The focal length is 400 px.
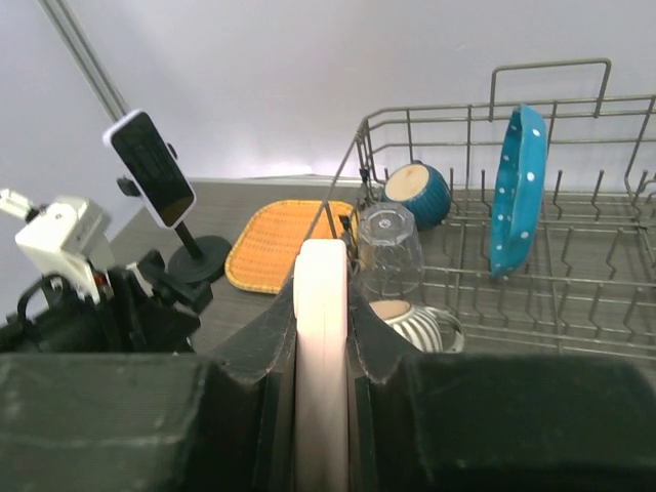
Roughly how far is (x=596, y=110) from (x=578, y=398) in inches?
24.30

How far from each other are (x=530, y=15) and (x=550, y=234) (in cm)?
28.4

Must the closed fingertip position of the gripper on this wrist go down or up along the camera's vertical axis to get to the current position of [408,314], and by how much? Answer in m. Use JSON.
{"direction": "down", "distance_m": 0.043}

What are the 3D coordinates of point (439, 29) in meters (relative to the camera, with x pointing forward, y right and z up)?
(0.543, 0.150, 0.295)

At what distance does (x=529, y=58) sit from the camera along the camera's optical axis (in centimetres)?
53.4

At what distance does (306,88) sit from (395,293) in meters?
0.388

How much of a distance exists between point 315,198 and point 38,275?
52.1cm

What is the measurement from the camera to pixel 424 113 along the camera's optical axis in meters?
0.614

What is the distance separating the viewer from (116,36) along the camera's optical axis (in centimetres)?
71.8

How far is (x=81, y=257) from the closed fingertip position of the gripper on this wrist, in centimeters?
22.6

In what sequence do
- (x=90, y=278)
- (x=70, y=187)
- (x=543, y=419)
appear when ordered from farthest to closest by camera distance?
(x=70, y=187) → (x=90, y=278) → (x=543, y=419)

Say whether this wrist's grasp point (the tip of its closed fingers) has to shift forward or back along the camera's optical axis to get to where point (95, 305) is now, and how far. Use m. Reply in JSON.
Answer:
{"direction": "forward", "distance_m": 0.151}

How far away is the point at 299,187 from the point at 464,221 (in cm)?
32.2

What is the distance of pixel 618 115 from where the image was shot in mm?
522

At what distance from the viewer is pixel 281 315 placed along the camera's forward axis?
10.7 cm

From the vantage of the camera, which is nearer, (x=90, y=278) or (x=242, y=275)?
(x=90, y=278)

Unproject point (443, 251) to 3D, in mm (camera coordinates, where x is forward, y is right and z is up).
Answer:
(571, 162, -9)

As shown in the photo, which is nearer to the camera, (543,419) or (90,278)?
(543,419)

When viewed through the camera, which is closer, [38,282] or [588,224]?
[38,282]

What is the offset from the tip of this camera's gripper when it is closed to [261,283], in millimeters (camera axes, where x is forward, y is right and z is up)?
(435, -96, -37)

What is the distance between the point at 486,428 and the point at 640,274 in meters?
0.582

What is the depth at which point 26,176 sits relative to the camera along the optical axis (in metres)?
0.686

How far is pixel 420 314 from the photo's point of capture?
1.195 ft

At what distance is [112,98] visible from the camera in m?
0.802

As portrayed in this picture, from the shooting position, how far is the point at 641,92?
51.7 centimetres

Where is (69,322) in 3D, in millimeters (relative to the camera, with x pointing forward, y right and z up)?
(296, -194, -57)

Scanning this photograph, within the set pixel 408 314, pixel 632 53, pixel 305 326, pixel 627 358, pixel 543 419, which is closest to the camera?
pixel 543 419
